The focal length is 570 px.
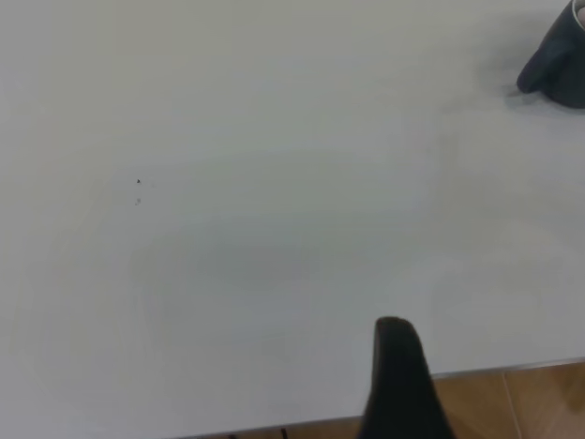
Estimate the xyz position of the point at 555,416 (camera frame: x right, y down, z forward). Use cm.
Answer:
(59.0, 44.4, 129.0)

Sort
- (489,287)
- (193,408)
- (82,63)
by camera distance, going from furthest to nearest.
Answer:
(82,63) → (489,287) → (193,408)

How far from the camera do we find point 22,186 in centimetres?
54.8

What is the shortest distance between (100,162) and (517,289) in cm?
40.1

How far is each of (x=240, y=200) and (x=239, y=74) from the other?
0.149 metres

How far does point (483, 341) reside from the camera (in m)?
0.476

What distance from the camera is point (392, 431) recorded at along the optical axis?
3.40 inches

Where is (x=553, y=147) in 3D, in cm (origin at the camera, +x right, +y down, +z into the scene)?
(25.2, -6.9, 55.9)

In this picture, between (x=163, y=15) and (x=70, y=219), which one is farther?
(x=163, y=15)

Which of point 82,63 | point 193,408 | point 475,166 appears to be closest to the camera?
point 193,408

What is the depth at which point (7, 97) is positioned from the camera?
1.951 ft

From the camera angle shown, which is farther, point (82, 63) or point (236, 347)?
point (82, 63)

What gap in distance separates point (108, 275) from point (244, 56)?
0.886 feet

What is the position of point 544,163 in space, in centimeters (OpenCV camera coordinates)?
(24.0, -5.3, 55.1)

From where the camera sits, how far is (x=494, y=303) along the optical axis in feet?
1.609

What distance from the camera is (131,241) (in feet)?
1.710

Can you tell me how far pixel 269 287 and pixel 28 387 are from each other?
0.209 m

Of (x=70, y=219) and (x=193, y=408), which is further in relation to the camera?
(x=70, y=219)

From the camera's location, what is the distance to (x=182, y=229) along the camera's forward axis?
0.526m

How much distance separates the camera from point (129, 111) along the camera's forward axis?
0.585 meters

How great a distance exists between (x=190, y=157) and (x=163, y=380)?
0.213 metres

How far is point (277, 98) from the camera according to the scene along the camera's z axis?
589mm

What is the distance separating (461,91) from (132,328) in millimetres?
394
